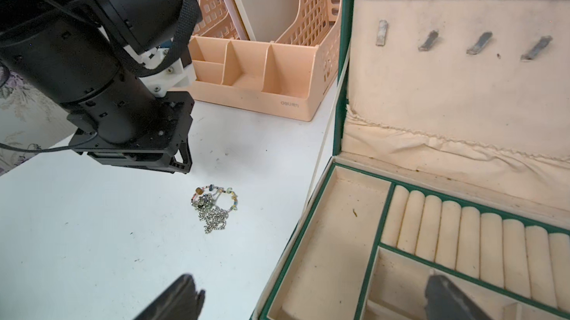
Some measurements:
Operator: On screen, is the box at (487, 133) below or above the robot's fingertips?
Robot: Above.
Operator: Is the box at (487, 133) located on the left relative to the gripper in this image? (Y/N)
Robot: N.
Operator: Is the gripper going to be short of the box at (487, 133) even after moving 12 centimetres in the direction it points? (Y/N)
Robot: Y.
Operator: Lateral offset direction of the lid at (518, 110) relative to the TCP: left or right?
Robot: right
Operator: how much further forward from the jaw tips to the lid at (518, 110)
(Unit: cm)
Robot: 15.2
